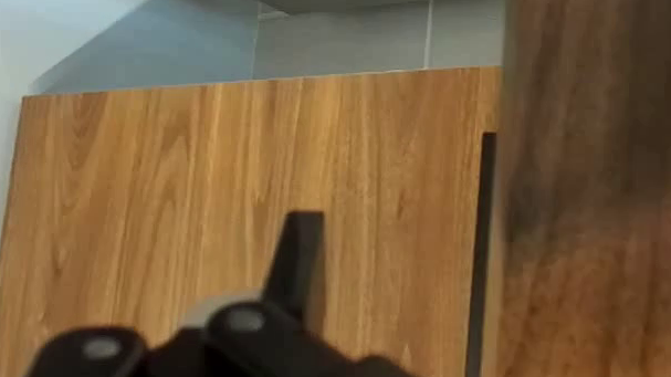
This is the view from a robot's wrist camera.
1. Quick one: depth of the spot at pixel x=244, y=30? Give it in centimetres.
The distance from the camera to the spot at pixel x=244, y=30 is 112.6 centimetres.
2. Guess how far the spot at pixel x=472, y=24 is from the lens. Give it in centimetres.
The spot at pixel x=472, y=24 has a depth from the camera of 95.3 centimetres.
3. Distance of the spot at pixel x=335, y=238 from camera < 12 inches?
No
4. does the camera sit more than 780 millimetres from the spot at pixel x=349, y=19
Yes
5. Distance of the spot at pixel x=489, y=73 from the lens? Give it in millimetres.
The range from the camera to the spot at pixel x=489, y=73 is 532 millimetres.
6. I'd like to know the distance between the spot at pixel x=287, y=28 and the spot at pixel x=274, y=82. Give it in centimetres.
Straight-line distance, the spot at pixel x=287, y=28 to the spot at pixel x=274, y=82: 49.7 centimetres.
